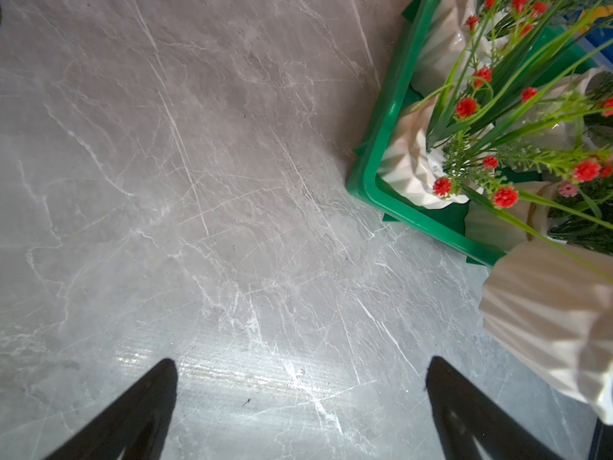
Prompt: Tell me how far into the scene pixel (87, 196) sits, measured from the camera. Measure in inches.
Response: 7.9 inches

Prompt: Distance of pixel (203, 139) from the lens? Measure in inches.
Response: 8.9 inches

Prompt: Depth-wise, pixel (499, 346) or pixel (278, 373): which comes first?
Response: pixel (278, 373)

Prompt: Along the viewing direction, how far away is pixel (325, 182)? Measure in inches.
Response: 10.3 inches

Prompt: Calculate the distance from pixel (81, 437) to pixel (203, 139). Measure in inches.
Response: 8.2 inches

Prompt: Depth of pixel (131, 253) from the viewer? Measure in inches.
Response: 8.4 inches

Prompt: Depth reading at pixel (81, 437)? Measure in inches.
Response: 2.4 inches

